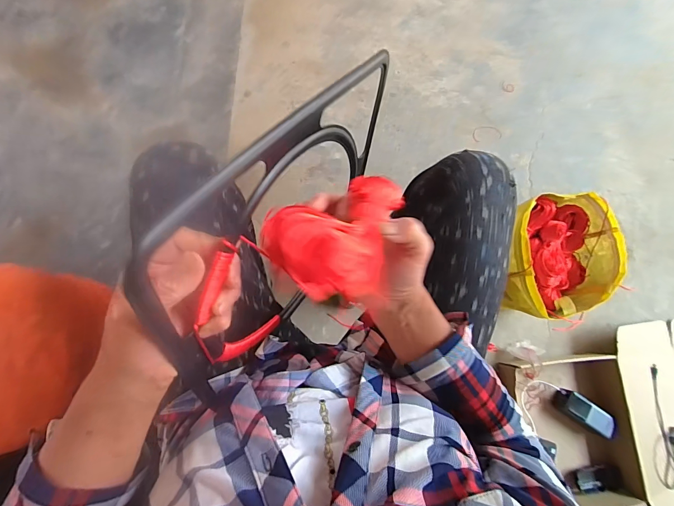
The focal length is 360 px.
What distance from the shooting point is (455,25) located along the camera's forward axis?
3.483 feet

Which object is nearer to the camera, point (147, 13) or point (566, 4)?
point (147, 13)

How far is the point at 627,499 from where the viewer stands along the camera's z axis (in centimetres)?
78.7

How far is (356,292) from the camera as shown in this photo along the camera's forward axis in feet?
0.943

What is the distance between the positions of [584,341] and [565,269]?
0.959 ft

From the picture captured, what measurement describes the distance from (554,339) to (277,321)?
0.770 m

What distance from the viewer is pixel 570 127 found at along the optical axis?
988mm

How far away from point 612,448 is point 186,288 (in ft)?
3.337

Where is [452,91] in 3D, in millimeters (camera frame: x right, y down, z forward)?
(318, -443, 976)

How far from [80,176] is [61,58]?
318mm

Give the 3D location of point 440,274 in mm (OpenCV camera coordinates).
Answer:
(133, 27, 461)

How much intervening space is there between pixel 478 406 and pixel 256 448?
0.732 ft

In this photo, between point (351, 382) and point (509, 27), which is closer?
point (351, 382)

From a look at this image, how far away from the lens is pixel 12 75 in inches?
35.31

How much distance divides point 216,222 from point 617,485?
103.1 cm

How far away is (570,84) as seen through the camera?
1058 mm

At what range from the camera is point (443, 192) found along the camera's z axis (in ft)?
1.557

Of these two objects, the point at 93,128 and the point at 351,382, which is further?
the point at 93,128

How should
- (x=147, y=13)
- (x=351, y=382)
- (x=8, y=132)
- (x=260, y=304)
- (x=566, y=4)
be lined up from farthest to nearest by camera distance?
(x=566, y=4) → (x=147, y=13) → (x=8, y=132) → (x=260, y=304) → (x=351, y=382)

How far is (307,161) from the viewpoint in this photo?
906mm

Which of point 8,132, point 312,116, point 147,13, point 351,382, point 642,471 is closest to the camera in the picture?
point 312,116

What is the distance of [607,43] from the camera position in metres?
1.060

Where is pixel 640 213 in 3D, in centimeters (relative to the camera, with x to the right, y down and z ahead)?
(78.5, -10.3, 91.9)
